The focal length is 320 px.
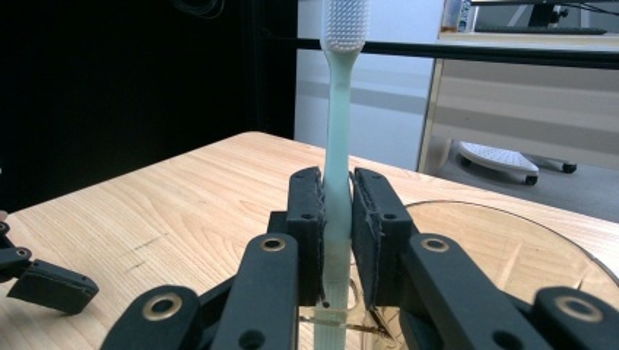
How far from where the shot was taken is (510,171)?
178.9 cm

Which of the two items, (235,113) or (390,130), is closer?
(390,130)

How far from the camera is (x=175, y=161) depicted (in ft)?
1.396

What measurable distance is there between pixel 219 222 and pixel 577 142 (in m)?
1.407

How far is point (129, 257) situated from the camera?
0.251 metres

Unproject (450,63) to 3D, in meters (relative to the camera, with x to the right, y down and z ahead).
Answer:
(0.591, -0.468, 1.308)

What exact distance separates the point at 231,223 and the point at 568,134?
4.549 ft

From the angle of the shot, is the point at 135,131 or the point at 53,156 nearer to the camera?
the point at 53,156

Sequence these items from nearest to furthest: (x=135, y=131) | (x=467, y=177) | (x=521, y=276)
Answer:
1. (x=521, y=276)
2. (x=135, y=131)
3. (x=467, y=177)

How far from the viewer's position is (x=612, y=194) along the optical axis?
168.8 cm

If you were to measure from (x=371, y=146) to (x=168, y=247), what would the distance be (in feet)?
4.721

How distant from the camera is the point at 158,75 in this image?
1.277 m

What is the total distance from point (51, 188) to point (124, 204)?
3.475 ft

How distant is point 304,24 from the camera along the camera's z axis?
153.9 cm

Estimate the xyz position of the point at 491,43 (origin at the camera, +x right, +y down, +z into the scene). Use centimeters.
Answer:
(61.6, -44.8, 105.8)

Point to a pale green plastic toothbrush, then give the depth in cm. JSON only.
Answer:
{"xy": [336, 145], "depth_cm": 10.3}

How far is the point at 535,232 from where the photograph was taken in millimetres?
122

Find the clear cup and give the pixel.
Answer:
[332,280]

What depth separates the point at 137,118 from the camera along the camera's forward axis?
126.7cm
